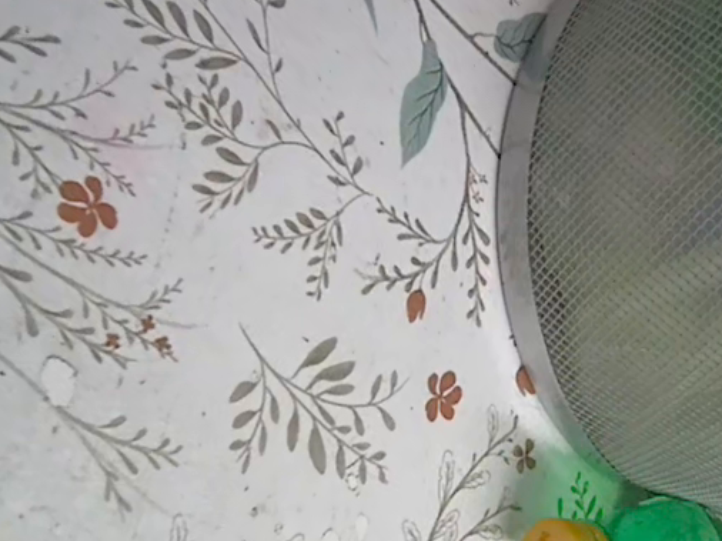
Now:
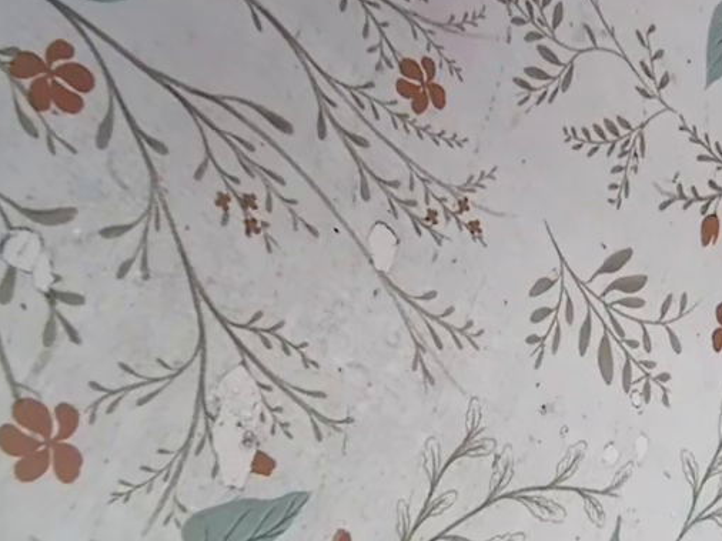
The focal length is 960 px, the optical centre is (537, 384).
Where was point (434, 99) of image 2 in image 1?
[104, 219]
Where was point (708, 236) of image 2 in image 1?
[414, 311]
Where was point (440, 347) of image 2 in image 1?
[134, 472]
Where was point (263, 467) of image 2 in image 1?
out of view
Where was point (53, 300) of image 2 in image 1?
out of view
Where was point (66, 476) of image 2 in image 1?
out of view
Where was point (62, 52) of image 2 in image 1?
out of view
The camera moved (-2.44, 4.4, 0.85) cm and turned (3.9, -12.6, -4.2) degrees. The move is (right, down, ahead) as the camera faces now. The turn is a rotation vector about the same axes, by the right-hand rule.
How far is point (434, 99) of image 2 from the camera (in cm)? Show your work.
In image 1: (104, 219)
Lens distortion: small, but non-square pixels can throw off triangulation
Estimated depth ≈ 25.8 cm
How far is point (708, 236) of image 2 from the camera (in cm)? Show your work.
In image 1: (414, 311)
Lens distortion: small, but non-square pixels can throw off triangulation
Estimated depth ≈ 30.7 cm
